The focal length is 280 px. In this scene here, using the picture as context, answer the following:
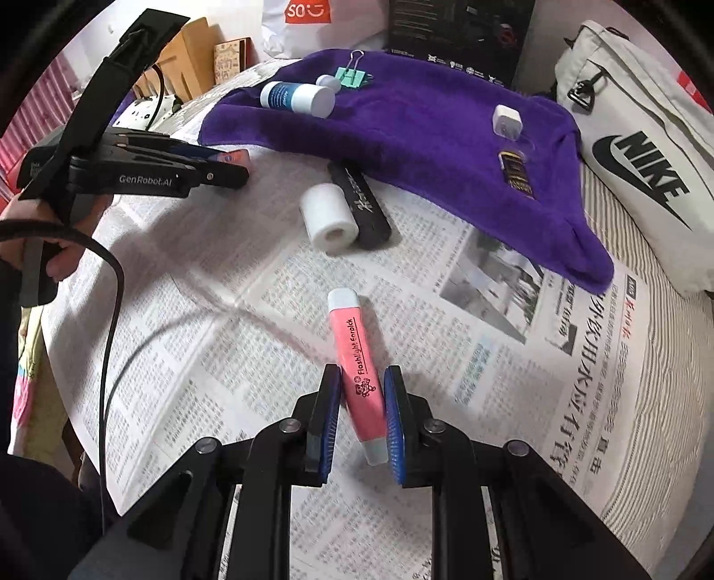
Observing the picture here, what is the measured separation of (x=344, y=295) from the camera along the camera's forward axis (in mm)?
138

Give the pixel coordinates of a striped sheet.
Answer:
(647, 379)

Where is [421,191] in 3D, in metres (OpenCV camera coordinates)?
(0.040, -0.079, 0.177)

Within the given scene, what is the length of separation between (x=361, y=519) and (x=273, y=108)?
341 mm

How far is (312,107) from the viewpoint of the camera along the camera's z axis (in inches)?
7.91

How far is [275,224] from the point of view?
0.575 feet

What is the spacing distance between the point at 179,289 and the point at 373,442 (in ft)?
0.50

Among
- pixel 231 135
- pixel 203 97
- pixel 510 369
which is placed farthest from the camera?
pixel 203 97

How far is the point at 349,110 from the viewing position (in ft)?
0.75

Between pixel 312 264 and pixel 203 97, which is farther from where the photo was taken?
pixel 203 97

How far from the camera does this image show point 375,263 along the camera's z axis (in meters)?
0.16

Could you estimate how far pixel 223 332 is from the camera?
0.14 meters

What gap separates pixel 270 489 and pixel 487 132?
1.020 ft

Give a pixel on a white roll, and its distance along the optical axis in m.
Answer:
(328, 217), 0.143 m

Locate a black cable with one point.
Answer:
(114, 316)

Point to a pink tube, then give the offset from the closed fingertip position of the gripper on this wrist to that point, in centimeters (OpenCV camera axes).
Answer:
[357, 357], offset (-0.3, -1.2, -0.8)

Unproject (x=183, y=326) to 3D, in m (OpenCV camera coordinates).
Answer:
(-0.111, 0.014, 0.142)

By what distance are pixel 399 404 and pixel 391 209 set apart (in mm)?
135

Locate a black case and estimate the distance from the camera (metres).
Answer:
(362, 201), 0.167 metres

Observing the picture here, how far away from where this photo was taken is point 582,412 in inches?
4.71

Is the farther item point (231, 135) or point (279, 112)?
point (231, 135)

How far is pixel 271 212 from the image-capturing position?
0.591ft
